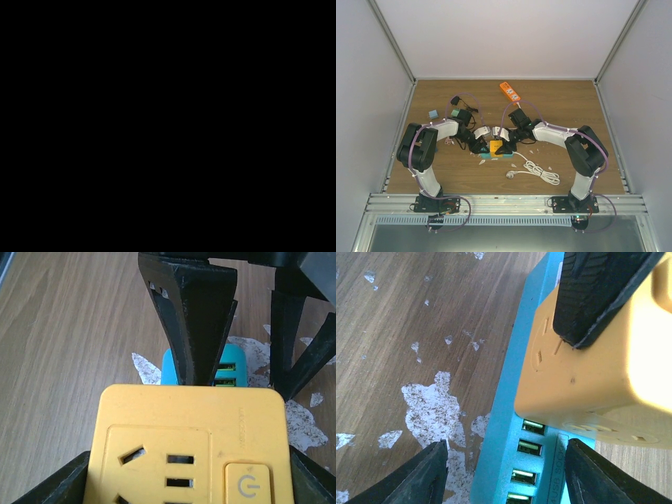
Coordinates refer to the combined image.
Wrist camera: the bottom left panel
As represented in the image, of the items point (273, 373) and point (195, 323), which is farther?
point (273, 373)

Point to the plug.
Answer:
(190,458)

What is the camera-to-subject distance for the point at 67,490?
7.2 cm

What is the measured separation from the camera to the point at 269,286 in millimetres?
201

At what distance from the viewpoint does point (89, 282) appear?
0.235 m

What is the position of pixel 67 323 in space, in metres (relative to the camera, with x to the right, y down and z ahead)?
(-0.082, -0.045, 0.223)

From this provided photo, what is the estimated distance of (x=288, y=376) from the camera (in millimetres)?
152

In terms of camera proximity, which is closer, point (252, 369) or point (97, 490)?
point (97, 490)

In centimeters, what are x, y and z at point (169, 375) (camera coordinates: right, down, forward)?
(0.1, -0.2, 15.5)

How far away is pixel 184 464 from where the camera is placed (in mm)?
77

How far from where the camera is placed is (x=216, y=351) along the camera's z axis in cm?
10.5

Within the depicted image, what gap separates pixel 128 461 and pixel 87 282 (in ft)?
0.650

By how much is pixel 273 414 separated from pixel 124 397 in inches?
1.82

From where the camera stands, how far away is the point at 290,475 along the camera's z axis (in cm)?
7.5

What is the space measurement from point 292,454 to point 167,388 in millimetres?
43

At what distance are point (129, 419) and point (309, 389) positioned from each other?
0.435 feet

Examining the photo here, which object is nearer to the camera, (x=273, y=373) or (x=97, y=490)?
(x=97, y=490)

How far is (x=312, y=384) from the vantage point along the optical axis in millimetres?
168
